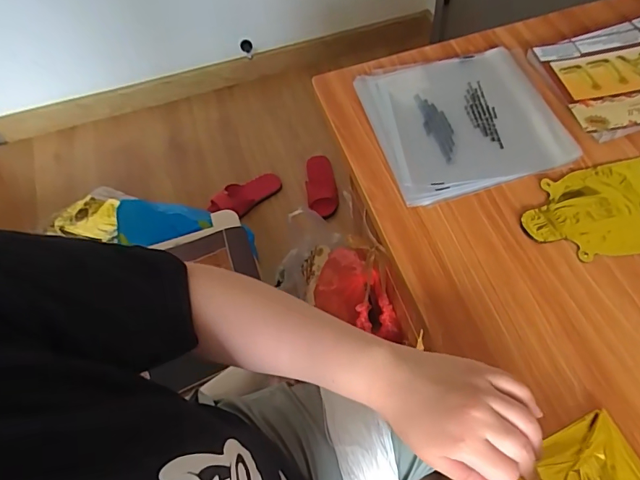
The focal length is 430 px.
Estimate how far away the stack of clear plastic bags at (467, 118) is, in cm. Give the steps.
Edges: (354, 82), (581, 155)
True size ≈ 28.5 cm
Apparent size = √((581 - 354)² + (155 - 82)²) = 238 px
Depth = focal length × true size / apparent size = 430 × 28.5 / 238 = 51.5 cm
